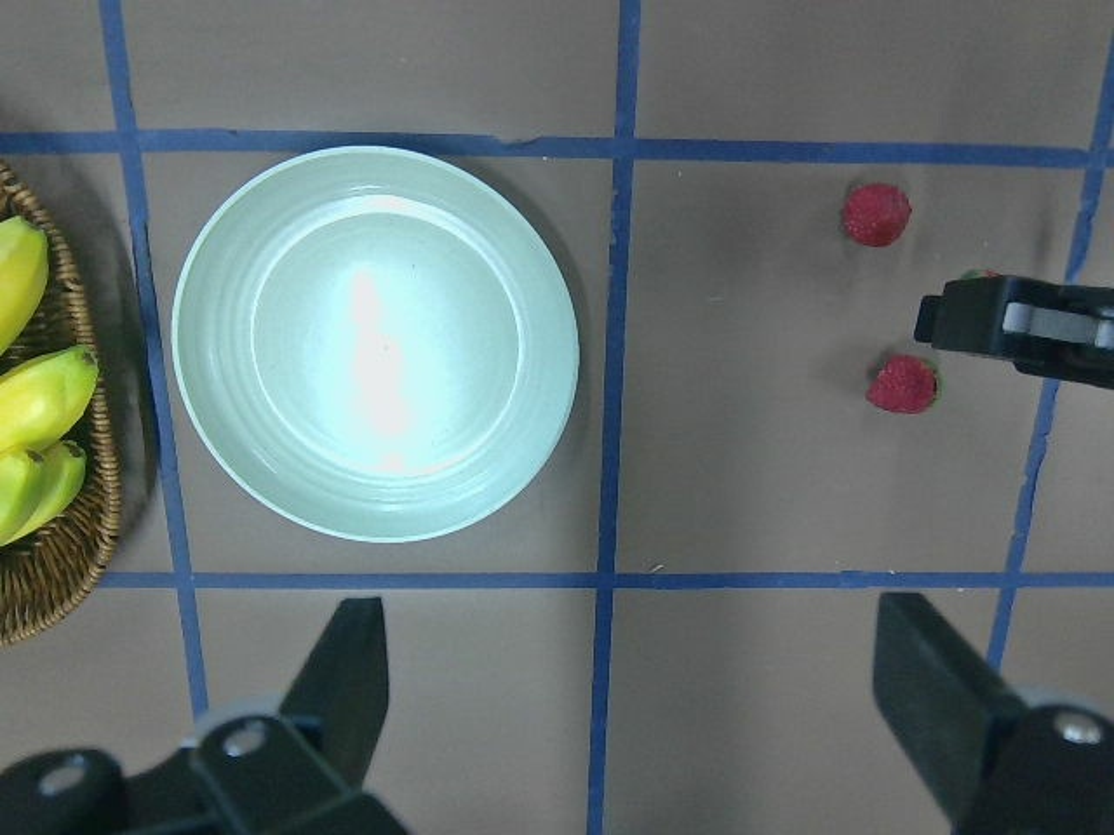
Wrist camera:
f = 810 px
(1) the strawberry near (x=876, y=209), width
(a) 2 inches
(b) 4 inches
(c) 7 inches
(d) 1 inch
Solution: d
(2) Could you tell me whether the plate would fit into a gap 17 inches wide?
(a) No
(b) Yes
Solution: b
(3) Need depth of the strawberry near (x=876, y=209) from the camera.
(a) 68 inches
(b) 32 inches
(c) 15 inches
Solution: c
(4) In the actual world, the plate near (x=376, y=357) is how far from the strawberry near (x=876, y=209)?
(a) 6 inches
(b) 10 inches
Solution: b
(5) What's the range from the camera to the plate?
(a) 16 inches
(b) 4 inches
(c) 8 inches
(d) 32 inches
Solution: a
